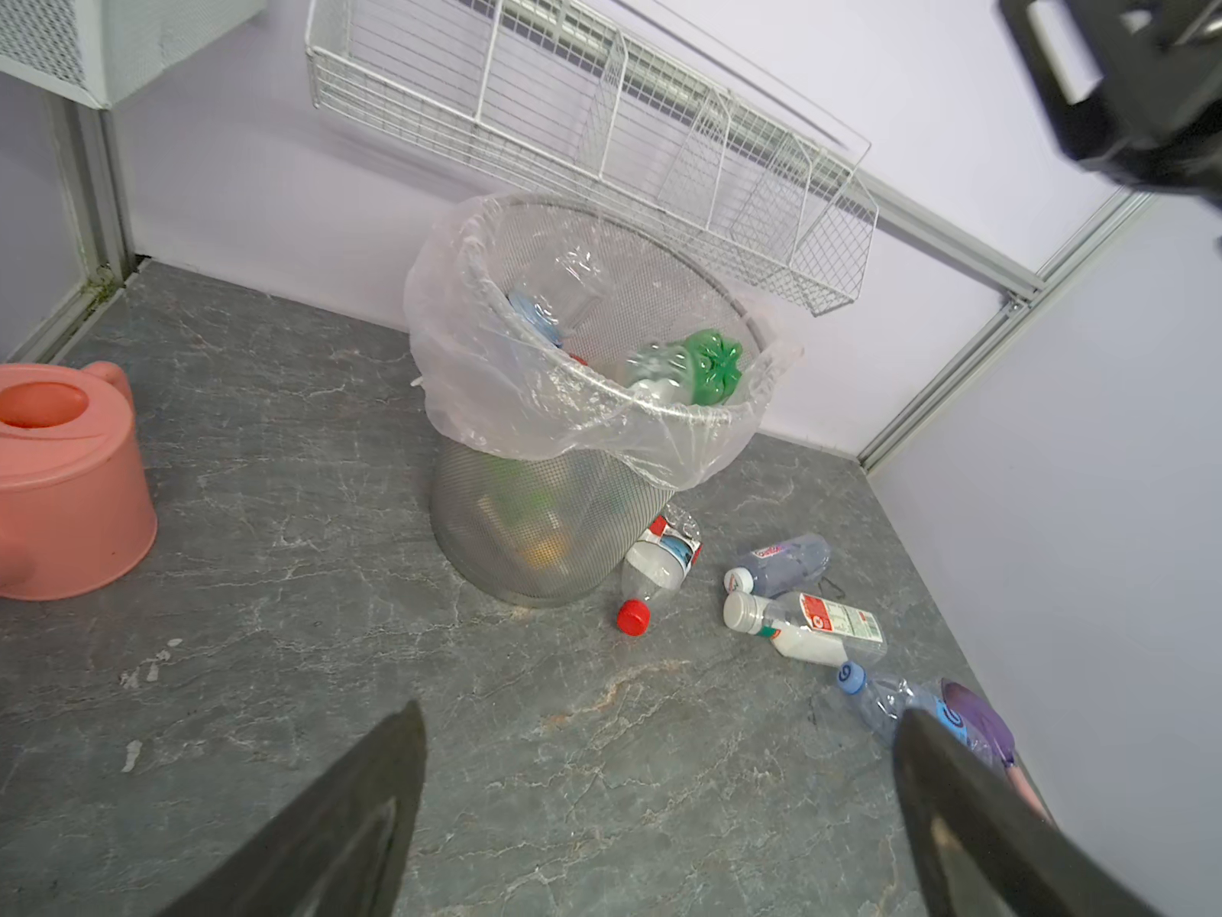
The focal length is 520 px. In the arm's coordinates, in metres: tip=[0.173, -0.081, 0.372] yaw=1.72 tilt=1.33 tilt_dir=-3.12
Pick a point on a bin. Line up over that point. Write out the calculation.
Bin: at (586, 413)
Going straight down, the gripper lands: below the image
Gap right in the image ~ 0.013 m
Gap up in the image ~ 0.210 m
Image right, in the arm's axes = (cos(yaw), sin(yaw)) = (cos(1.72), sin(1.72)) = (-0.149, 0.989)
Image up, in the arm's axes = (-sin(yaw), cos(yaw)) = (-0.989, -0.149)
Move = gap right * image right + gap up * image up = 0.013 * (-0.149, 0.989) + 0.210 * (-0.989, -0.149) = (-0.210, -0.018) m
Goal = tip + move = (0.173, -0.081) + (-0.210, -0.018) = (-0.037, -0.099) m
Length of the move = sqrt((-0.210)**2 + (-0.018)**2) = 0.211 m
Lined up before moving (within 0.02 m)? 0.211 >= 0.02, so no
